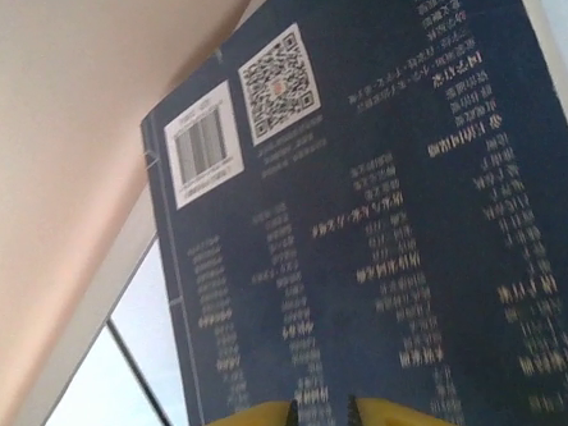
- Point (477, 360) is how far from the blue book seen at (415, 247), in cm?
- distance from the blue book seen at (415, 247) to point (477, 360) is roughly 2.8 cm
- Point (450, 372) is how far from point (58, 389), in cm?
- distance from point (58, 389) to point (450, 372) is roughly 18.5 cm
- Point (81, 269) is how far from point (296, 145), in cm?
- distance from point (296, 145) to point (81, 269) is roughly 12.4 cm
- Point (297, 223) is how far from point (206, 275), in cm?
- distance from point (206, 275) to point (297, 223) is roughly 3.9 cm
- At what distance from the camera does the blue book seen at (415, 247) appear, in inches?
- The estimated depth of the blue book seen at (415, 247) from the camera is 4.5 in.
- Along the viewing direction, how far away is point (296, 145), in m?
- Relative to the camera, point (296, 145) sits at a depth of 0.140 m.
